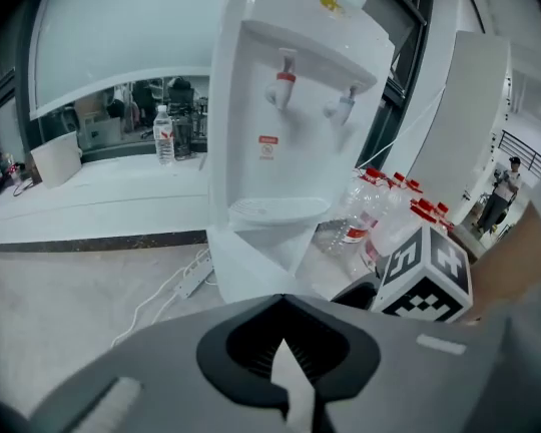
Q1. For pixel (x=172, y=272) and pixel (x=411, y=218), whose distance to the camera is larger?
A1. Pixel (x=172, y=272)

Q2. For pixel (x=330, y=250) and pixel (x=363, y=139), whose distance to the camera is larger?
A2. Pixel (x=330, y=250)

Q3. For pixel (x=338, y=268) and pixel (x=186, y=263), whose distance to the camera is larger?
A3. Pixel (x=338, y=268)

Q4. What distance separates pixel (x=204, y=109) from the camera?
A4. Approx. 0.729 m

Q5. Next, the distance between pixel (x=338, y=268) and pixel (x=186, y=263).
A5. Approx. 0.761 m

Q6. What's the length of the vector from pixel (x=363, y=139) to pixel (x=411, y=218)?
A6. Approx. 0.429 m

